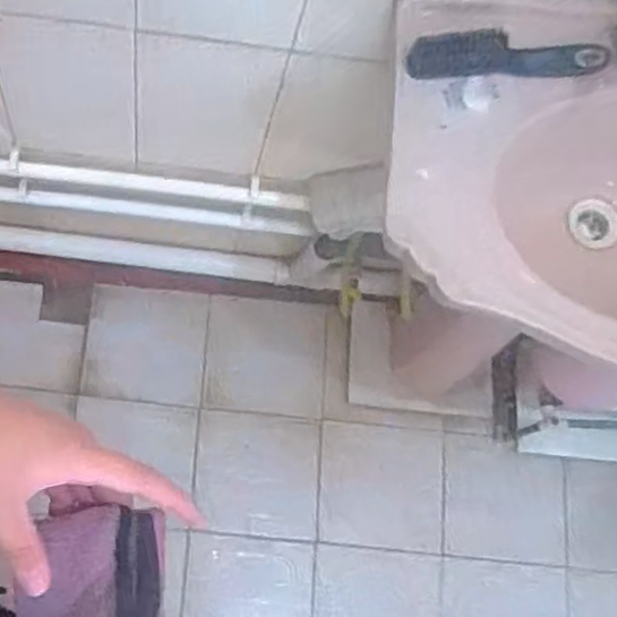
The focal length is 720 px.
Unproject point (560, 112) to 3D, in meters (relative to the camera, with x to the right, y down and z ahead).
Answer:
(0.258, -0.199, 0.872)

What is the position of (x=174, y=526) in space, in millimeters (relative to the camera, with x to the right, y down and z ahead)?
(-250, 412, 1298)

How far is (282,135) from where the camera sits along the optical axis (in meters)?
1.099

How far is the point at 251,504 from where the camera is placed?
1.338 metres

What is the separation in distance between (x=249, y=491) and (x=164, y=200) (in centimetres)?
55.6

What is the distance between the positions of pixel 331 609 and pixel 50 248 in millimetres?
874

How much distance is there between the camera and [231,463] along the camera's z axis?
1.362m

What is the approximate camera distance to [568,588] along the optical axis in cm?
138.2

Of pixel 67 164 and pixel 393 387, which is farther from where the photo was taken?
pixel 393 387

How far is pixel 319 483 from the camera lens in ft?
4.495

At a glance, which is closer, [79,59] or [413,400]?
[79,59]

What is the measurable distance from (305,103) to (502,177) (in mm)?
274

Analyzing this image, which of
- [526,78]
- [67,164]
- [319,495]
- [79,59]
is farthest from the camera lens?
[319,495]

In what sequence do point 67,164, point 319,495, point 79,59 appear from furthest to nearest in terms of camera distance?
point 319,495 → point 67,164 → point 79,59

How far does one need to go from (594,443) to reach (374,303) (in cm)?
46.9

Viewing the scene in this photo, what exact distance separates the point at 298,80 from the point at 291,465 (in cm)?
69.7

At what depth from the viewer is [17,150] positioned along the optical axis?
43.65 inches

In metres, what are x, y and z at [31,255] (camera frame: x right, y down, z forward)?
(-0.543, -0.105, 1.371)

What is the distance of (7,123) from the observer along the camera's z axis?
106.5 centimetres

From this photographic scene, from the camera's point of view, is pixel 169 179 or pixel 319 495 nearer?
pixel 169 179

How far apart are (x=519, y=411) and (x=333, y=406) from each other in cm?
33.4

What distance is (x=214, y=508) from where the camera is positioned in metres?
1.318

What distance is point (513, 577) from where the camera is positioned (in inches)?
54.31
